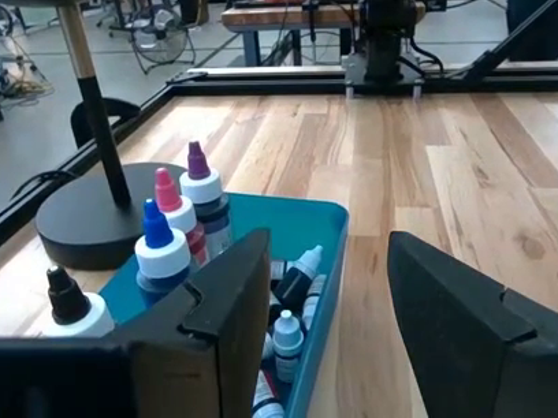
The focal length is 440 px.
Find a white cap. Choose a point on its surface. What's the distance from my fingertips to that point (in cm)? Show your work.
Where the fingertips would meet: at (338, 253), depth ≈ 11.0 cm
White cap: at (162, 261), depth ≈ 22.9 cm
Ahead = object depth - fingertip depth = 22.9 - 11.0 = 11.9 cm
Right of the fingertips ≈ -8.0 cm
Down from the fingertips ≈ 2.5 cm
Distance = √(ahead² + right² + down²) = √(11.9² + (-8.0)² + 2.5²) = 14.6 cm
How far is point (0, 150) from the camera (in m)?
3.062
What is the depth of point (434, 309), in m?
0.081
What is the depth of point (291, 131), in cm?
62.0
